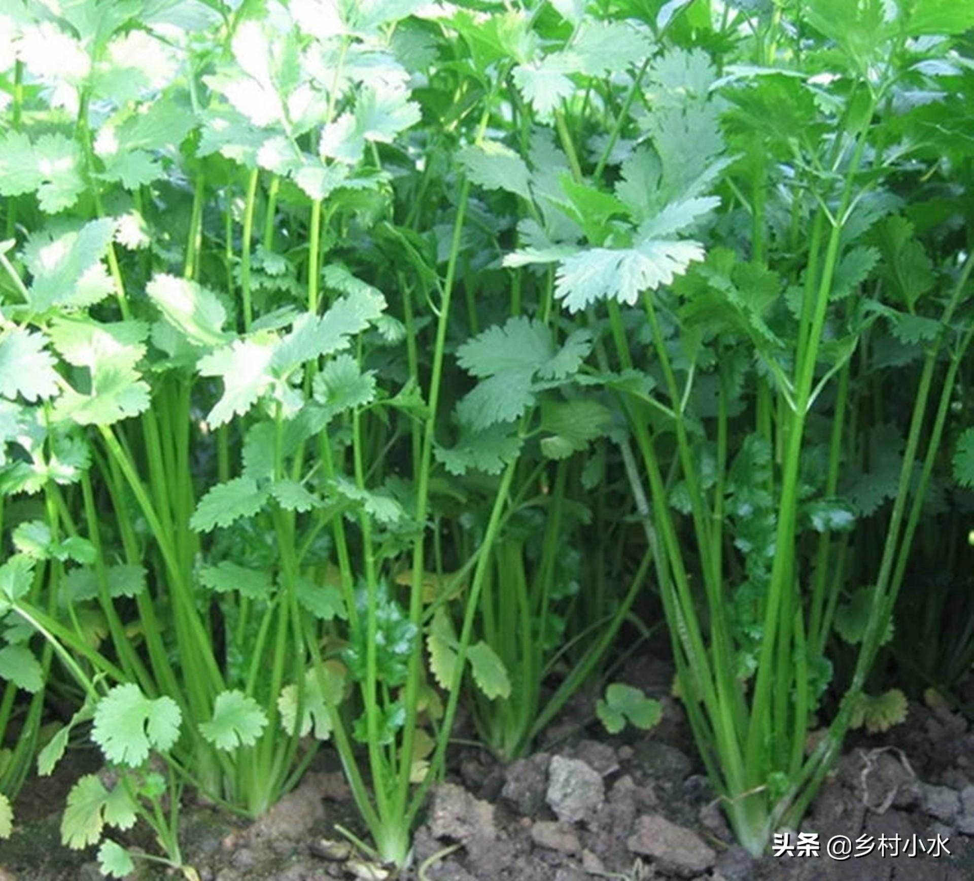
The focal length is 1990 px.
**Okay, and how long is the cilantro leaf @ 621,271?
[A] 120mm
[B] 34mm
[C] 79mm
[D] 52mm**
[D]

**need width of the lobed leaf @ 134,724
[A] 34mm
[B] 19mm
[C] 58mm**
[A]

**what is distance of the small stone @ 670,846 to the camera
[A] 1626mm
[B] 411mm
[C] 818mm**
[C]

**In the real world, how long is the small stone @ 670,846?
[A] 13mm
[B] 35mm
[C] 21mm**
[B]

**Give me the direct distance from the lobed leaf @ 134,724 to the thin stalk @ 246,246.
[A] 378mm
[B] 186mm**
[B]

**I'd like to know the distance between the small stone @ 670,846 and the cilantro leaf @ 621,271.
[A] 262mm
[B] 401mm**
[A]

